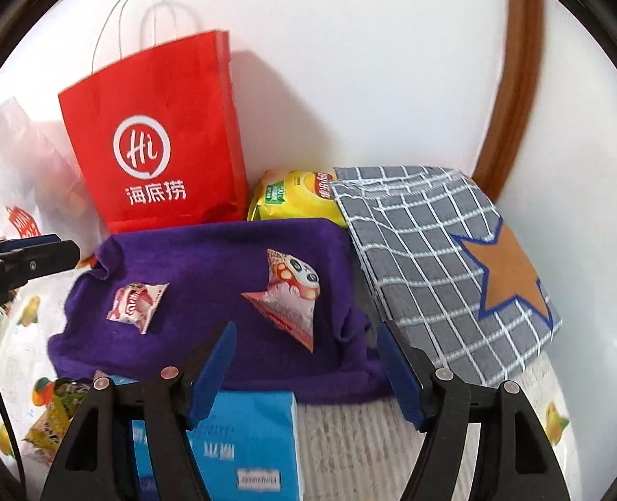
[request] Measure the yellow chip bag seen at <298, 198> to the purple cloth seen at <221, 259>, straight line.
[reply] roughly 13.3 centimetres
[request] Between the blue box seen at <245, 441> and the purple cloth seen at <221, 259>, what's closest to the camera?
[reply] the blue box
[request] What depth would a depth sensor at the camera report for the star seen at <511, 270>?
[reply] roughly 25.5 centimetres
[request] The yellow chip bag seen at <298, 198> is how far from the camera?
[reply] roughly 34.2 centimetres
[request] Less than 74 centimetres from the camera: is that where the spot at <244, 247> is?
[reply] yep
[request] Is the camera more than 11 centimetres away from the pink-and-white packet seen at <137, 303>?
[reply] yep
